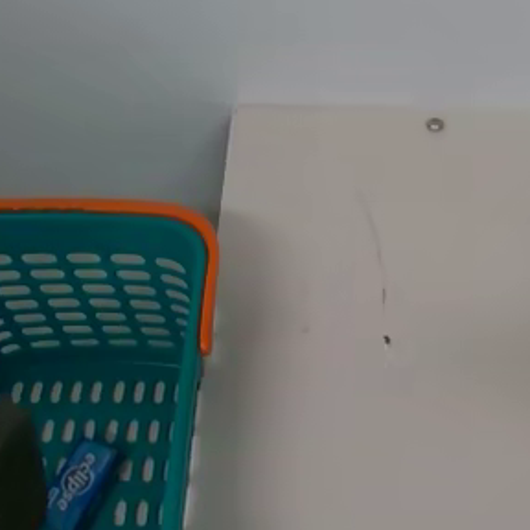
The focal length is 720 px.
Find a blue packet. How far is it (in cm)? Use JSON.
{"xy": [81, 484], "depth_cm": 57.6}
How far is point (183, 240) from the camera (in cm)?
49.6
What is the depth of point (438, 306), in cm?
51.4
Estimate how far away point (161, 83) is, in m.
0.577
